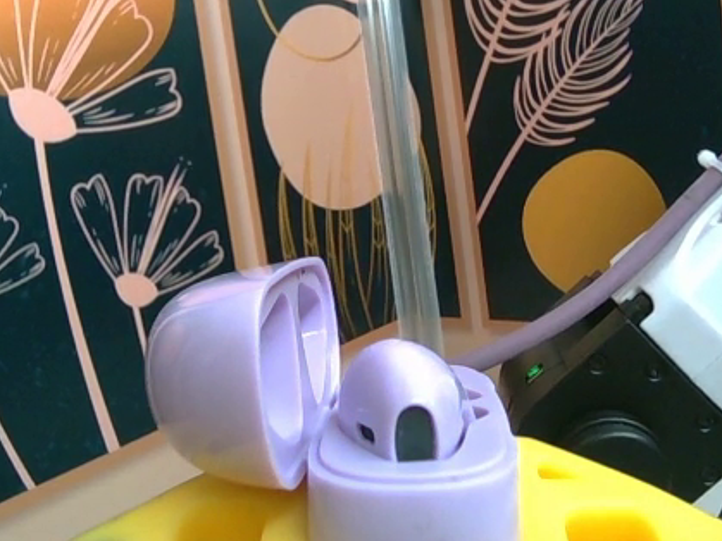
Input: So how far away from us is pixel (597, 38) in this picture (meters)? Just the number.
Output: 0.709
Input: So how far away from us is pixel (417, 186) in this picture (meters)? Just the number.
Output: 0.898
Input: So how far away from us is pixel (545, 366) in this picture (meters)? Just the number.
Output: 0.232
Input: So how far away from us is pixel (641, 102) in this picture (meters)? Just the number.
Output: 0.694
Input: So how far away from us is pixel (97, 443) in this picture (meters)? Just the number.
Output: 0.619
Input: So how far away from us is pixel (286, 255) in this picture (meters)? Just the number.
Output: 0.781
